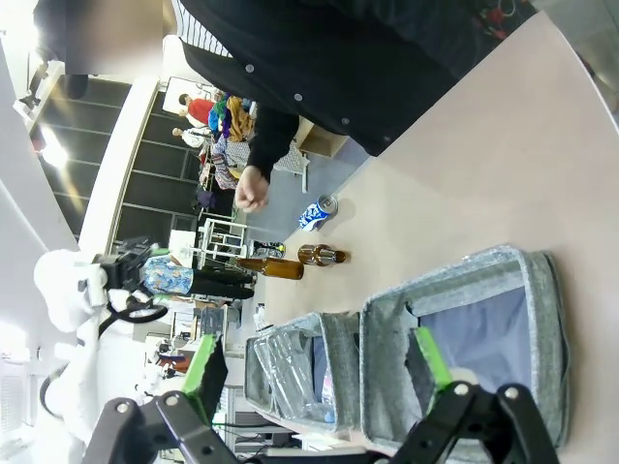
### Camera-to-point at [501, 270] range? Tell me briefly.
Roughly 1.2 feet.

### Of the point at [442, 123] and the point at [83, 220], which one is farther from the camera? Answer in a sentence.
The point at [83, 220] is further away.

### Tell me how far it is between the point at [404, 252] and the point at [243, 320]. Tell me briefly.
Somewhere around 15.1 feet.

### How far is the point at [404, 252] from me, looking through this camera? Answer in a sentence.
I'd say 1.9 feet.

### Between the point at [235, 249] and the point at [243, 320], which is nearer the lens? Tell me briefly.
Should be the point at [243, 320].

